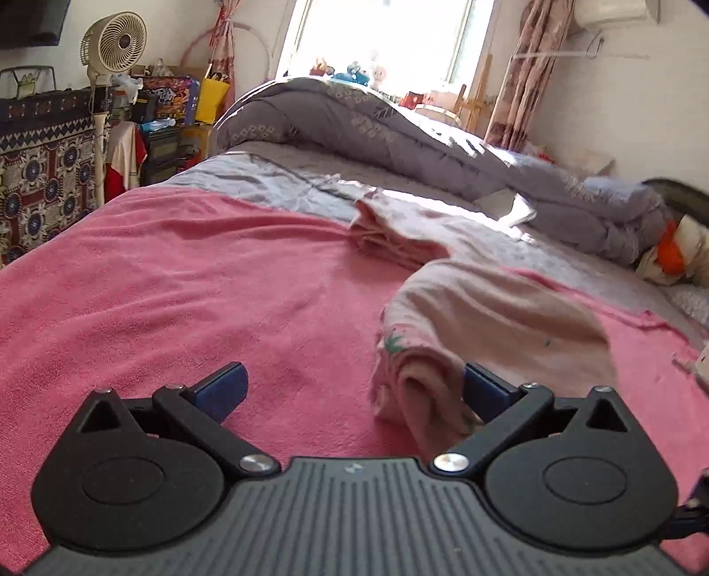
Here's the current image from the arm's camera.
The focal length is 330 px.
depth from camera for pixel 467,93
Tell me briefly.
Answer: Around 210.1 cm.
I need the actual distance from pixel 467,93 to pixel 402,234, not the on-screen one. Tell me briefly.
Answer: Best guess: 238.0 cm.
What's farther from the viewpoint: pixel 294,71 or pixel 220,537? Tell me briefly.
Answer: I'd go with pixel 294,71.
What is the Euclidean distance between pixel 220,537 and pixel 294,71? Tell me briefly.
Answer: That's roughly 311.8 cm.
What distance is pixel 278,534 from the camera at? Tell me briefly.
Answer: 4.2 cm from the camera.
Is pixel 402,234 further back in the scene than pixel 333,396?
Answer: Yes.
How far back from the lens is pixel 143,404? Tell me briefly.
Answer: Looks like 8.2 cm.
